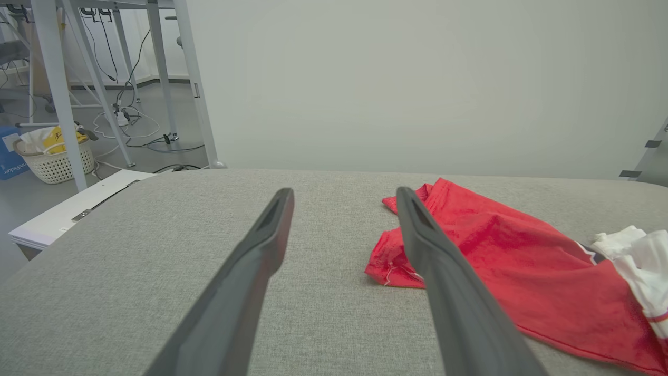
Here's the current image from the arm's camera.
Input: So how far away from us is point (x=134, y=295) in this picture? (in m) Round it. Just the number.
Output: 0.24
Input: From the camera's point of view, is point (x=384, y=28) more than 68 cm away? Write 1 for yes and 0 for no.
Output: 0
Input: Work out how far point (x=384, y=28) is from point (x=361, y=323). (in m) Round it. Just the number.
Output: 0.55
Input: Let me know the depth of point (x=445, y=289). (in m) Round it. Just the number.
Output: 0.07
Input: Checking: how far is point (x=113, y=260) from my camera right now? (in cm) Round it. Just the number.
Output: 27
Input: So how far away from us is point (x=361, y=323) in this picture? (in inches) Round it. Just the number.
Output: 9
